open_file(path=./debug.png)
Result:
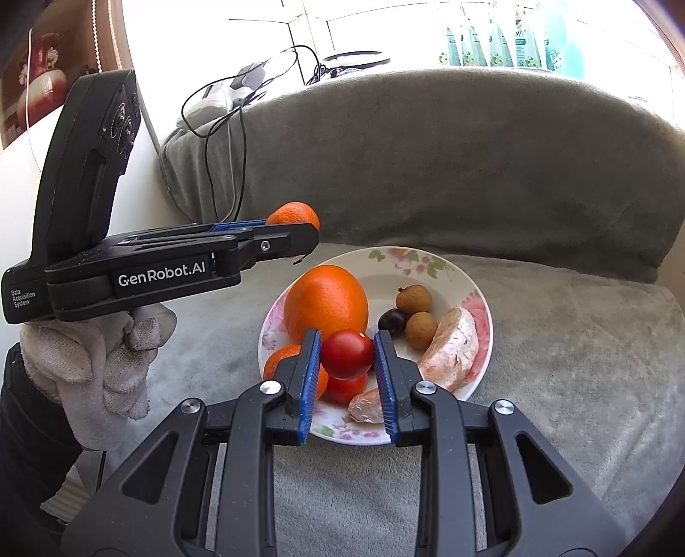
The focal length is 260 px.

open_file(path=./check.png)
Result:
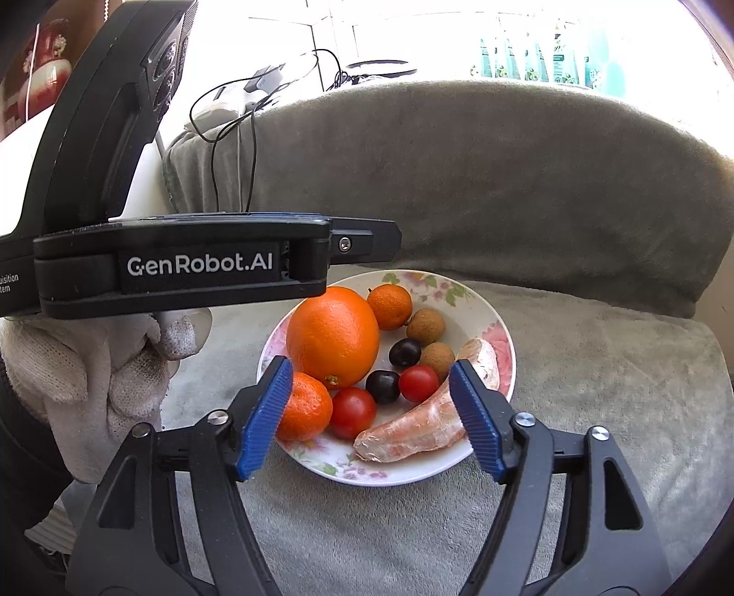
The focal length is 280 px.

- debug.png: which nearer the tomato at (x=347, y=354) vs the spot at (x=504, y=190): tomato at (x=347, y=354)
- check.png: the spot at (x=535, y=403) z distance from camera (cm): 16.2
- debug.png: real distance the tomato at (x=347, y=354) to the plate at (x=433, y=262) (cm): 14.8
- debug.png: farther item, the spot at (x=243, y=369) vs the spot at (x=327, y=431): spot at (x=243, y=369)
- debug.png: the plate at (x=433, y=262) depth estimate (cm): 22.8
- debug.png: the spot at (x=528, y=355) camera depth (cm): 16.4
